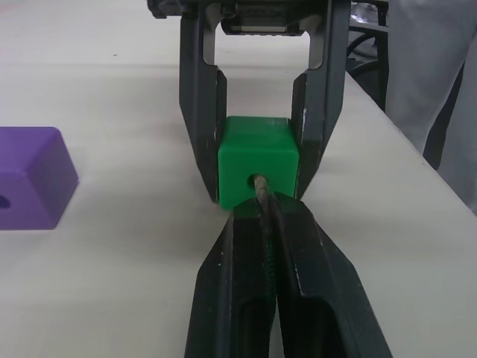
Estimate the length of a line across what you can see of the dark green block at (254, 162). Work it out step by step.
True size ≈ 2.8 cm
Edges: (218, 162), (298, 162)
Apparent size = 298 − 218 = 80 px
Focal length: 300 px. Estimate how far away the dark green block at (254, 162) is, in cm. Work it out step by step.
Distance from the camera = focal length × true size / apparent size = 300 × 2.8 / 80 = 10.5 cm
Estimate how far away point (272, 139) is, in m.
0.105
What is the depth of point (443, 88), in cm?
68.6
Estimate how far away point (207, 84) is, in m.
0.102
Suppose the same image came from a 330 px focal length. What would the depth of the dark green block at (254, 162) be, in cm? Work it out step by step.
Distance from the camera = focal length × true size / apparent size = 330 × 2.8 / 80 = 11.5 cm
